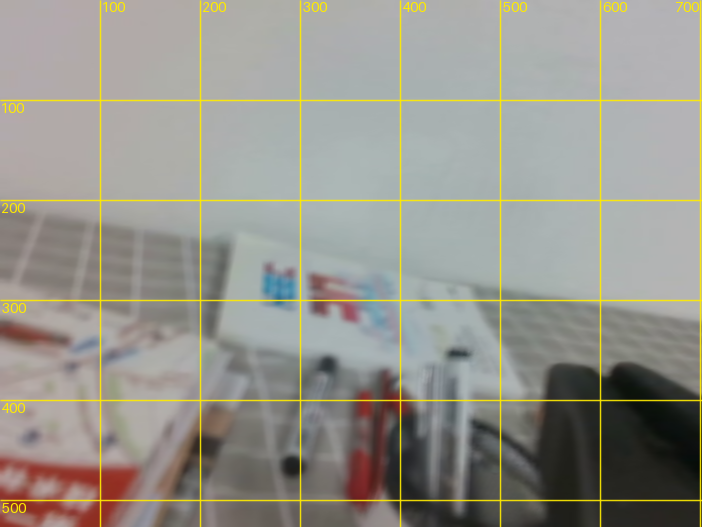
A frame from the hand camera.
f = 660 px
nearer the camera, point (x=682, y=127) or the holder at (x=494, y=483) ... The holder at (x=494, y=483)
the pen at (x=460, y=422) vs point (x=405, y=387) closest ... The pen at (x=460, y=422)
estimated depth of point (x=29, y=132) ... 0.669 m
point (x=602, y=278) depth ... 0.875 m
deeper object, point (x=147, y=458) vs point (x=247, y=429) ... Point (x=247, y=429)
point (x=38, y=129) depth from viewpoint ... 0.669 m
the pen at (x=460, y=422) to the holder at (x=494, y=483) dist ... 0.035 m
